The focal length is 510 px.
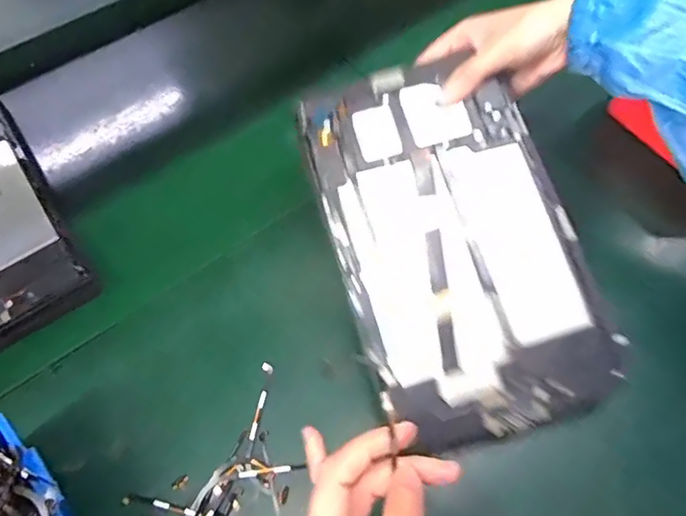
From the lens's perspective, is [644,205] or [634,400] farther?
[644,205]

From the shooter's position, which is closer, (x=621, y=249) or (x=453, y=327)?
(x=453, y=327)

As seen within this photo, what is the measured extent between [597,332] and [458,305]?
0.303 ft

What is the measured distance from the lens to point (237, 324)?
376 millimetres

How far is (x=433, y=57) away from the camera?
394 millimetres

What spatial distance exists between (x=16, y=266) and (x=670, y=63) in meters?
0.47

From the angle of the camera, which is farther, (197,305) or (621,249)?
(621,249)

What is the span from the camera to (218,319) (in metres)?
0.38

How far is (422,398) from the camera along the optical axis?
0.32m

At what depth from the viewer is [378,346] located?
1.080ft

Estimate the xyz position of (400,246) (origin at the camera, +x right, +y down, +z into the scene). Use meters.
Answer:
(0.039, -0.008, 0.345)

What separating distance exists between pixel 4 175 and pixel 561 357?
0.46 meters

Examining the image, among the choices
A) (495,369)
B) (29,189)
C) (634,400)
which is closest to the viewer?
(495,369)

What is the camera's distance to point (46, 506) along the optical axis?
26.2 centimetres

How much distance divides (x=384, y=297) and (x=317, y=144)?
11.7cm

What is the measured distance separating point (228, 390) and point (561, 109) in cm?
36.6

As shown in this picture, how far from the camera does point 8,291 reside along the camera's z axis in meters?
0.37

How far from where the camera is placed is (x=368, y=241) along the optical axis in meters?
0.34

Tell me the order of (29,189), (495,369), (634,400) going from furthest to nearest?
(29,189), (634,400), (495,369)

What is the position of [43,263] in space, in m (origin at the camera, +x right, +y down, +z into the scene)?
(-0.224, 0.004, 0.380)

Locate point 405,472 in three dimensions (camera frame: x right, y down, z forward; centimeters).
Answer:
(2.9, 9.9, 23.7)

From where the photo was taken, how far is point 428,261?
0.34m

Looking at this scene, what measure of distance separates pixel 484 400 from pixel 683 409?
0.498ft
